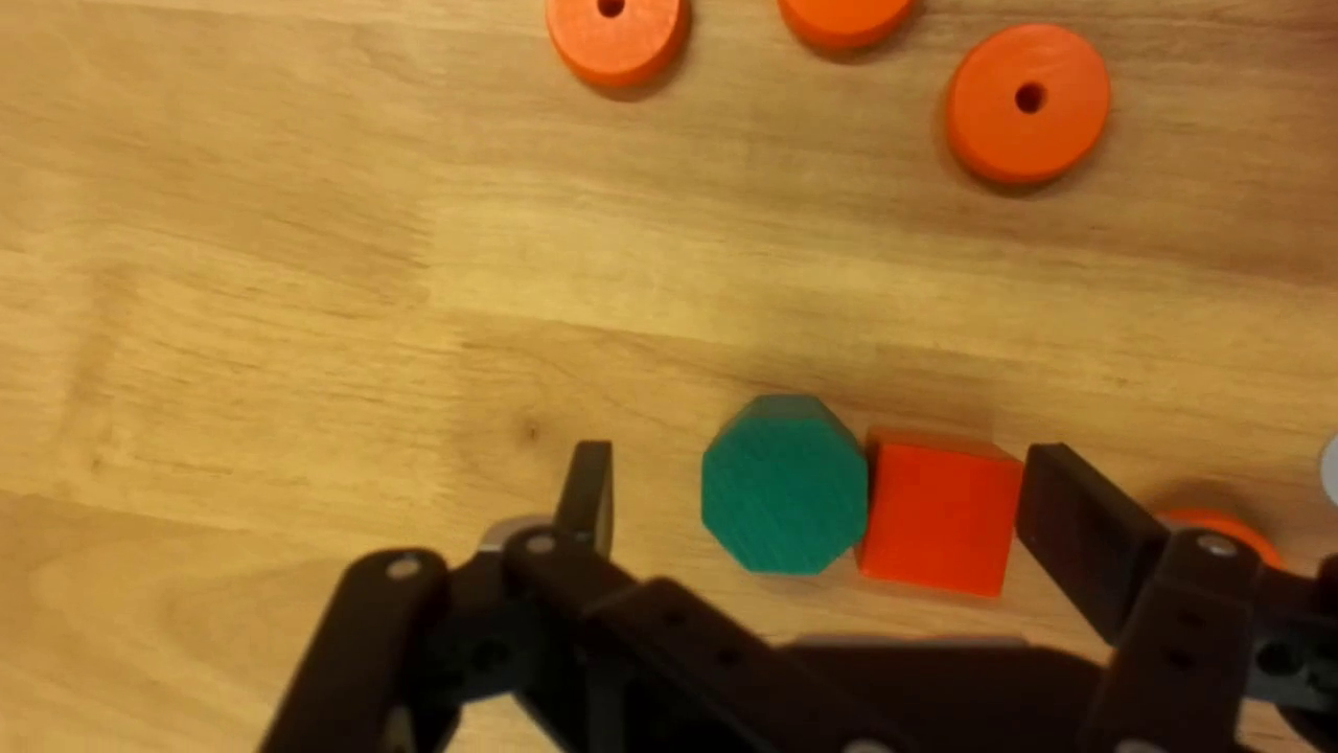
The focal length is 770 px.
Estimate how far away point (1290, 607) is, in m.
0.11
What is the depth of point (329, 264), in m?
0.22
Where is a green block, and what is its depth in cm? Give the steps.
Location: (782, 461)
Edges: (702, 485), (867, 485)
Span in the image = 867 - 702 = 165 px
Real span ≈ 3.5 cm
Distance from the camera = focal length · real span / span in the image = 770 · 3.5 / 165 = 16.3 cm
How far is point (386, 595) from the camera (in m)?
0.10
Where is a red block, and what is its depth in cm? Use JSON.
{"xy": [936, 542], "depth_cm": 17.5}
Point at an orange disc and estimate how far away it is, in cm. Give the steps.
Location: (1029, 90)
Edges: (946, 104), (1109, 104)
Span in the image = 1109 - 946 = 163 px
Real span ≈ 3.7 cm
Distance from the camera = focal length · real span / span in the image = 770 · 3.7 / 163 = 17.5 cm
